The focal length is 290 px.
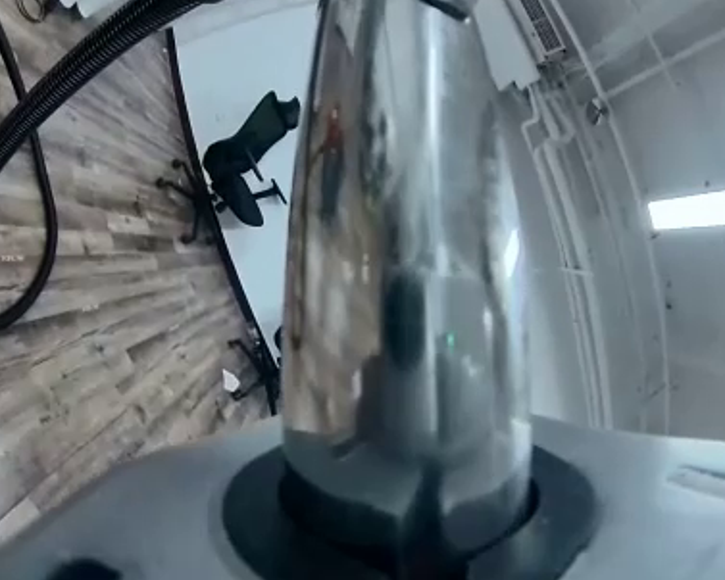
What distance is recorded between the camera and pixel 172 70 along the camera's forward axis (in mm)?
2051

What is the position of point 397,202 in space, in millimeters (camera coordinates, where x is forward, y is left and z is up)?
(60, -7, 19)

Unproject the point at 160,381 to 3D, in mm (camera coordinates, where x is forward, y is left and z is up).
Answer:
(1174, 896, -421)

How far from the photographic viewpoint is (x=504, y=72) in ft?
6.473

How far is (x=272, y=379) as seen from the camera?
7.015 feet

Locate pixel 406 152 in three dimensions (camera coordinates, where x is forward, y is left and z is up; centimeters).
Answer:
(6.0, -1.0, 3.1)

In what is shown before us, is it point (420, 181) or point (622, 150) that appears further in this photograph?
point (622, 150)

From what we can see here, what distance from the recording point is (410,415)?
0.061m

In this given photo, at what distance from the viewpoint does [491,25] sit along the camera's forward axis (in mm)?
1804

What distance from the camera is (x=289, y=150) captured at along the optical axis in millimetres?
2269

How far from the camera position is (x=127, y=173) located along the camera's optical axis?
4.292ft

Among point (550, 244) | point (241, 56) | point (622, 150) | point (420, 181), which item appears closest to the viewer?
point (420, 181)

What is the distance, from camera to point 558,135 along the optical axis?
1.871 meters

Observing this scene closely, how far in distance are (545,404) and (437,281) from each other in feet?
12.157

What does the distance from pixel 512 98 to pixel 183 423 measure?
3.456 meters

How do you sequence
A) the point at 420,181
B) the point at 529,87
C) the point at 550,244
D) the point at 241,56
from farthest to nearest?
the point at 550,244
the point at 241,56
the point at 529,87
the point at 420,181

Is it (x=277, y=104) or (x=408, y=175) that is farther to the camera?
(x=277, y=104)

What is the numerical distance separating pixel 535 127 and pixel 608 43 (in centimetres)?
93.4

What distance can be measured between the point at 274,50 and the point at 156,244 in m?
2.064

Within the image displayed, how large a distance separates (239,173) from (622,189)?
127.50 inches

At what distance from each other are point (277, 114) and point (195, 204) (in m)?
0.911

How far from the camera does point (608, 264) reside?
2235mm
